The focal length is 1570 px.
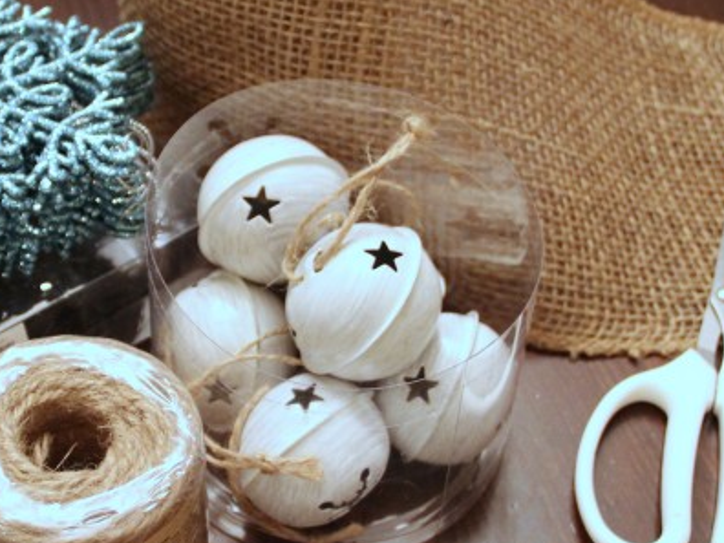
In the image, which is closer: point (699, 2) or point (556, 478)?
point (556, 478)

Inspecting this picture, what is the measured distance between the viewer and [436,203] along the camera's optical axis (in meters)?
0.65

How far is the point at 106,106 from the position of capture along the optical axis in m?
0.60

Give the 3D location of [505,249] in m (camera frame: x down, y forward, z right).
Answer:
(-0.01, 0.64, 0.06)

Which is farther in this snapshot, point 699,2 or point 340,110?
point 699,2

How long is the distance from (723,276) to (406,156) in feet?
0.45

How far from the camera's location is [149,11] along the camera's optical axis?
68 centimetres

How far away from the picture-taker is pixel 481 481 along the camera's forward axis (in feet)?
1.95

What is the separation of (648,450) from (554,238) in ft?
0.37

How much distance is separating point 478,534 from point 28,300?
0.64 ft

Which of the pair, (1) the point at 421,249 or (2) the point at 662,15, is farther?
(2) the point at 662,15

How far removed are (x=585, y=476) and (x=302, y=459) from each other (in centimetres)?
12

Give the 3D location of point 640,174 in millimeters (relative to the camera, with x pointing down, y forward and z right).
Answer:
(-43, 701, 122)

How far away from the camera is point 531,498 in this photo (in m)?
0.59

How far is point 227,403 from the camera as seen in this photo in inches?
22.7

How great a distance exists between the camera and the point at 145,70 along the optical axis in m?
0.65

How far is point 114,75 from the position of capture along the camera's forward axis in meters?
0.62

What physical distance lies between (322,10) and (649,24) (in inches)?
6.8

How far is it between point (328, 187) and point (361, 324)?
0.07 metres

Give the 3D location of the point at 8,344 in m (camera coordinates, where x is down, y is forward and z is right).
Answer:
(0.03, 0.61, -0.14)

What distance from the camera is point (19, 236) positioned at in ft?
1.89
